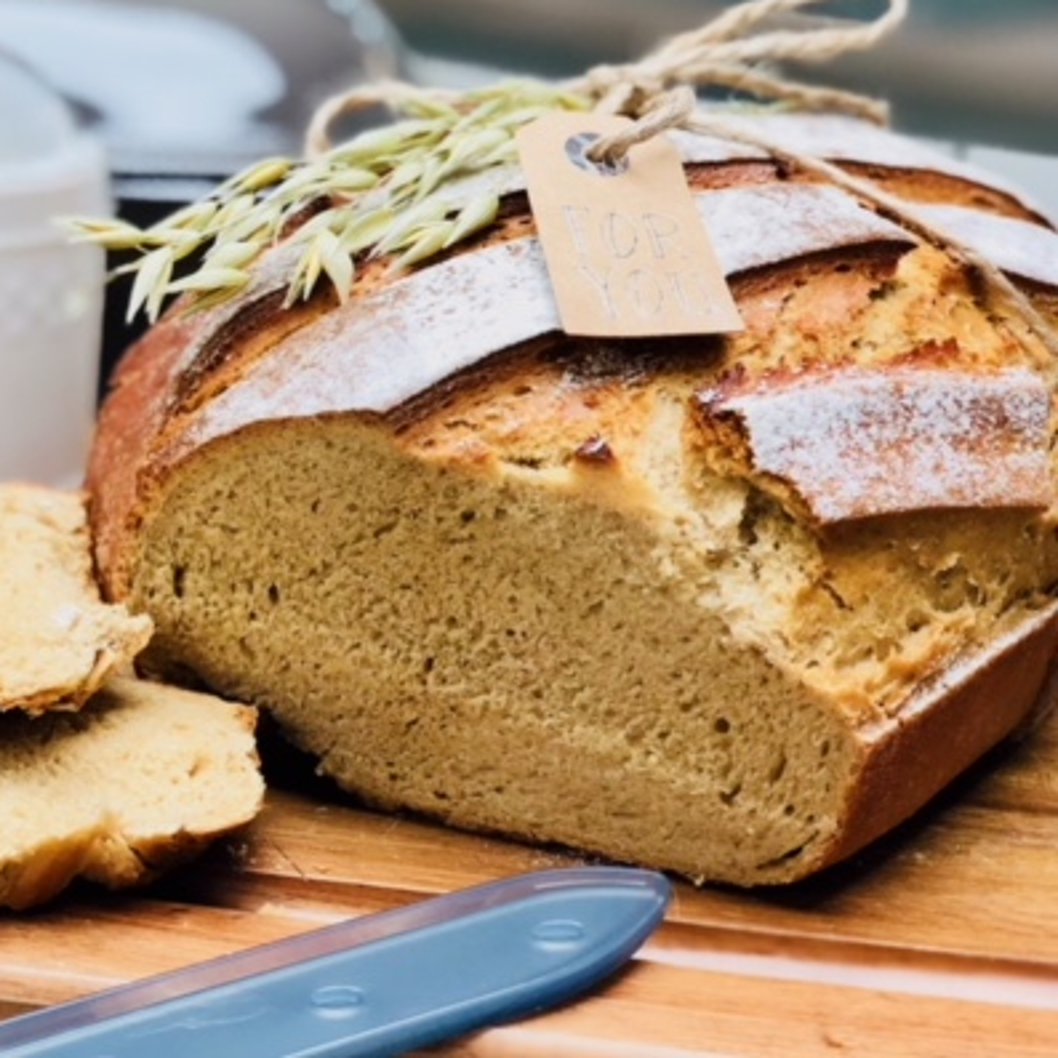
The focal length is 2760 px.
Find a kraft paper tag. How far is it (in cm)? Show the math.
Position in the image: (622, 235)
Opposite edges: (539, 118), (691, 331)
Apparent size = sqrt((691 - 539)^2 + (331 - 118)^2) = 262 px
True size ≈ 5.3 cm
Depth = focal length * true size / apparent size = 2760 * 5.3 / 262 = 55.8 cm
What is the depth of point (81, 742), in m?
0.56
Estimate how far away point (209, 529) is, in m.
0.58
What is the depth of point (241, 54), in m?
0.79
